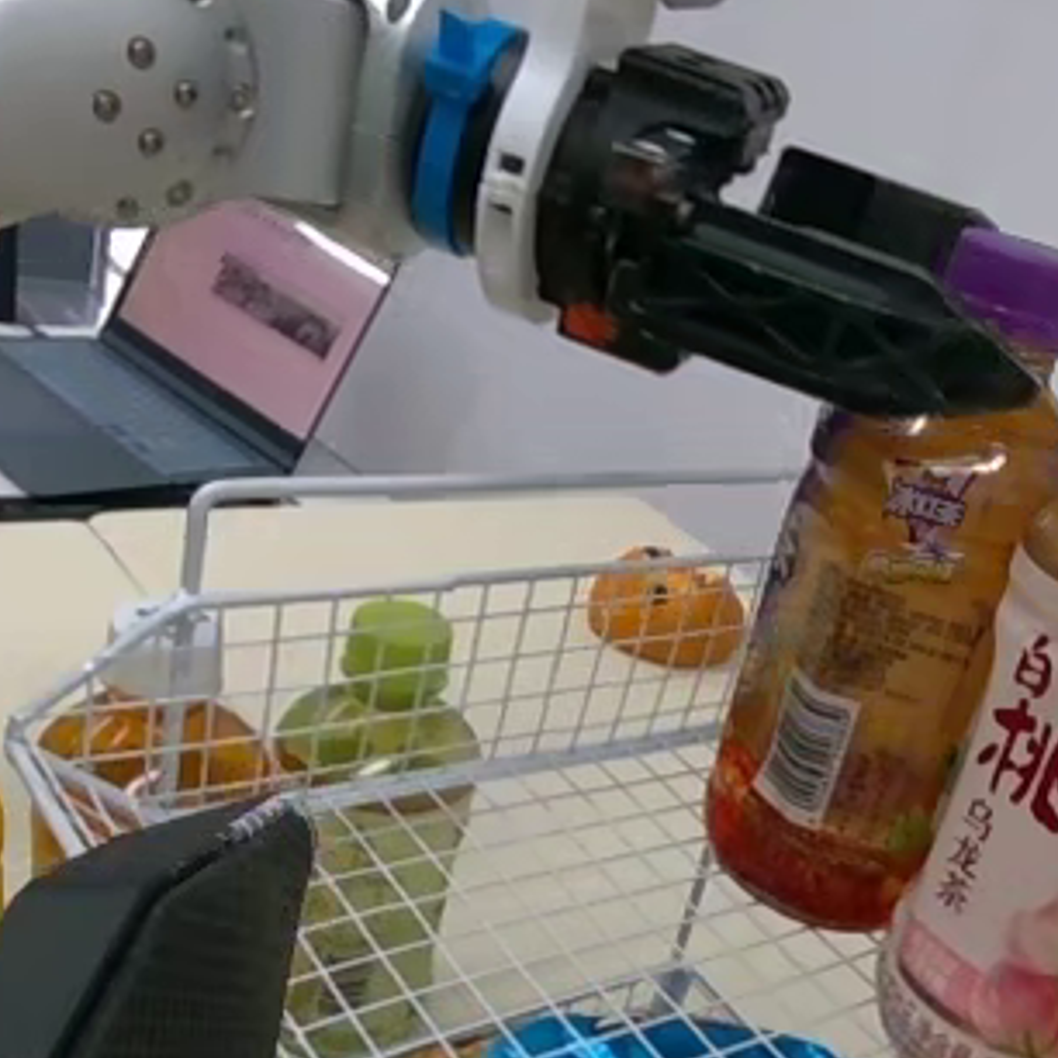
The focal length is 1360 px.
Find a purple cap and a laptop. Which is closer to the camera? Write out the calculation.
Purple cap: pixel (1025, 288), depth ≈ 25.8 cm
Laptop: pixel (209, 375), depth ≈ 116.0 cm
Compare the depths: 25.8 < 116.0
Closer to the camera: purple cap
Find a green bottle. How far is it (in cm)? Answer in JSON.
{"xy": [378, 724], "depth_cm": 38.2}
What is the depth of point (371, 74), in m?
0.277
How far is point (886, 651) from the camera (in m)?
0.275
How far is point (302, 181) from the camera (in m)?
0.288
